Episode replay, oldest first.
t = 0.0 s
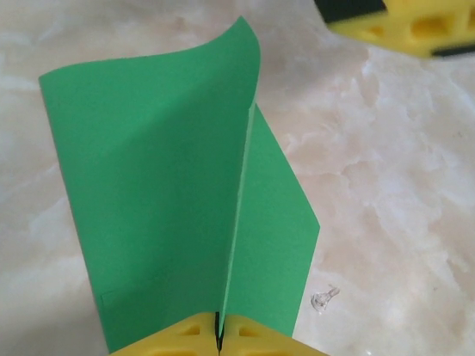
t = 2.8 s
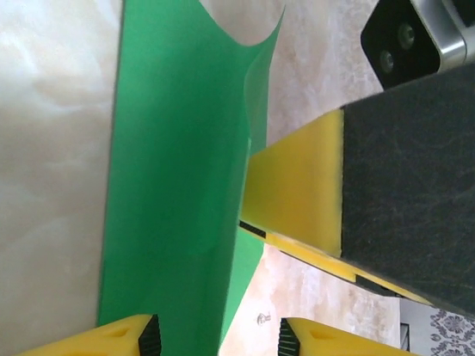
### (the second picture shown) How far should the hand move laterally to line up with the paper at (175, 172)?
left by 1.6cm

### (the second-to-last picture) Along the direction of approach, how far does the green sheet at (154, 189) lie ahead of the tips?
approximately 5.2cm

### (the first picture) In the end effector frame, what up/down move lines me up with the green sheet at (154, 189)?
up by 2.1cm

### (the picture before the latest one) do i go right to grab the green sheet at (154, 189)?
nope

